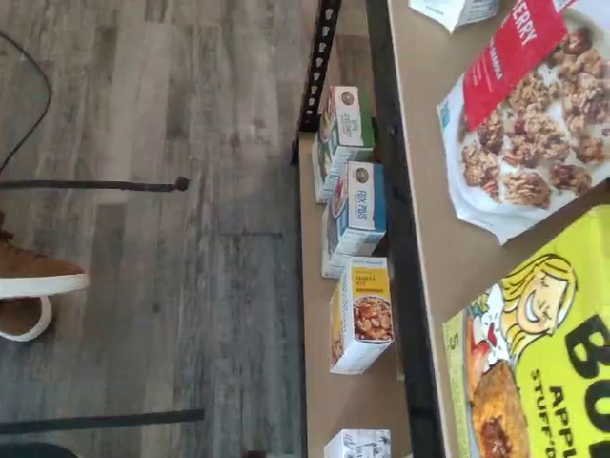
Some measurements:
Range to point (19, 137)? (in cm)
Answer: 121.8 cm, roughly.
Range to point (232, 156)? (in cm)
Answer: 126.3 cm, roughly.
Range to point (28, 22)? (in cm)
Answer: 136.6 cm, roughly.
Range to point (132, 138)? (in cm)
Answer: 125.3 cm, roughly.
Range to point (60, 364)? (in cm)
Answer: 101.8 cm, roughly.
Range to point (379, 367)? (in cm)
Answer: 101.5 cm, roughly.
